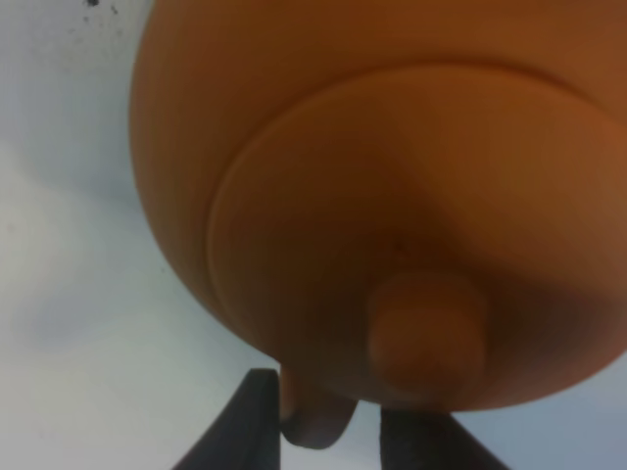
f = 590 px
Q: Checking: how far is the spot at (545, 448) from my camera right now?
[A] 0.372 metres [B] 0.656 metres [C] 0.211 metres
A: C
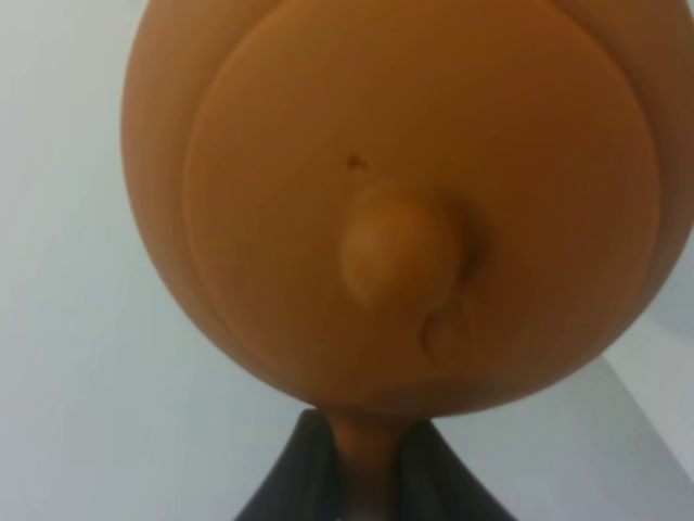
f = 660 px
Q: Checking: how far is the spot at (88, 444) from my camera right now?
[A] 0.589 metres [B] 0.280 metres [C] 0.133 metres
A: B
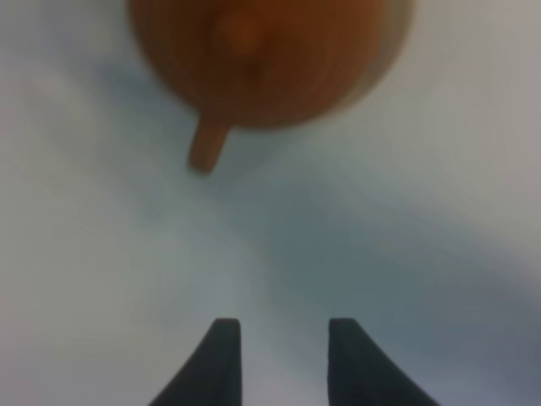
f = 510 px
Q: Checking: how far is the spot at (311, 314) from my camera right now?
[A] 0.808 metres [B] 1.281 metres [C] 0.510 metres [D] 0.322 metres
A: D
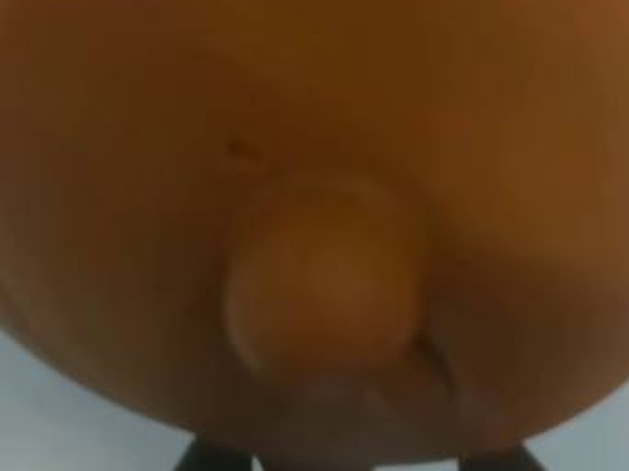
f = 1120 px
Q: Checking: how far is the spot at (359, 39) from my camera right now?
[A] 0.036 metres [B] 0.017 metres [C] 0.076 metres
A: C
